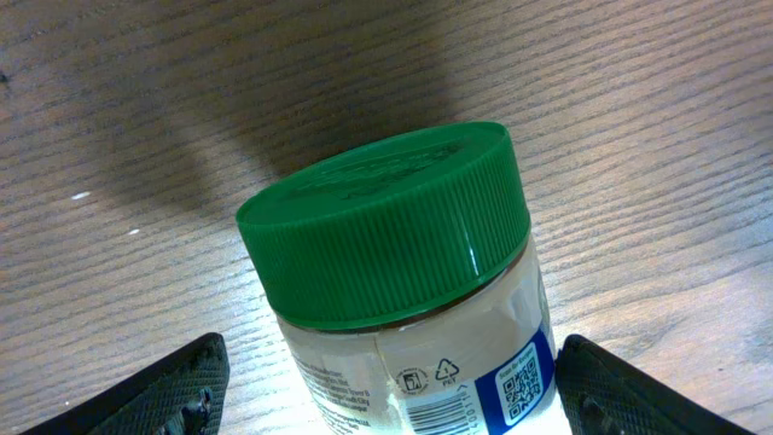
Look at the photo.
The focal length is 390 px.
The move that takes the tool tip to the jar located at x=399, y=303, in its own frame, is 0.3 cm right, 2.8 cm up and 1.5 cm back.
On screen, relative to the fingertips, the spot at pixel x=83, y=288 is higher.
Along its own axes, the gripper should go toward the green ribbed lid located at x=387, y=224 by 0.1 cm right and 4.2 cm up.
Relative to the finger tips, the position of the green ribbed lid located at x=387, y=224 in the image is higher.
